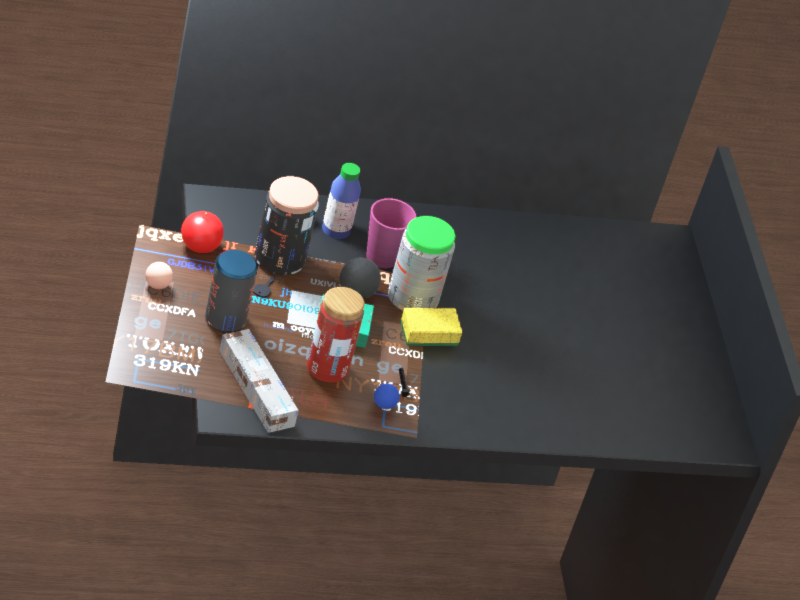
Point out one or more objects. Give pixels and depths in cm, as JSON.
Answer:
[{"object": "ball", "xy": [386, 396], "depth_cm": 346.5}, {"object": "jar", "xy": [335, 334], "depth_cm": 343.2}]

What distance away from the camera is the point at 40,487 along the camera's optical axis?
4.470m

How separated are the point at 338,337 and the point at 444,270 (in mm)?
259

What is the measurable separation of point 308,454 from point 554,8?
46.30 inches

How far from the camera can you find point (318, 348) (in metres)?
3.467

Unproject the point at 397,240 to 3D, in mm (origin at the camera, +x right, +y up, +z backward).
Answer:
(-4, 96, -3678)

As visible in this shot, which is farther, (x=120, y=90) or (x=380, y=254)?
(x=120, y=90)

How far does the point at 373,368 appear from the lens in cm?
355.2

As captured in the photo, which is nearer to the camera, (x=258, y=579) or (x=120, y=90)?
(x=258, y=579)

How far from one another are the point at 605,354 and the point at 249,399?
0.614 meters

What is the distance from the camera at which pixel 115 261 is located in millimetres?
4981

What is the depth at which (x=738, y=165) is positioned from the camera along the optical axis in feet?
18.657

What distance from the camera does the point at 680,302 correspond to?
381.4 centimetres

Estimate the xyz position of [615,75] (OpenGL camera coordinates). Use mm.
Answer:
(379, 395, -3997)

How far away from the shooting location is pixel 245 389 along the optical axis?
345.0cm

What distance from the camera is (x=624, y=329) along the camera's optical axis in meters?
3.736

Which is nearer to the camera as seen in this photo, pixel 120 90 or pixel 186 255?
pixel 186 255

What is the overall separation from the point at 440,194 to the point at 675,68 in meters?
0.488
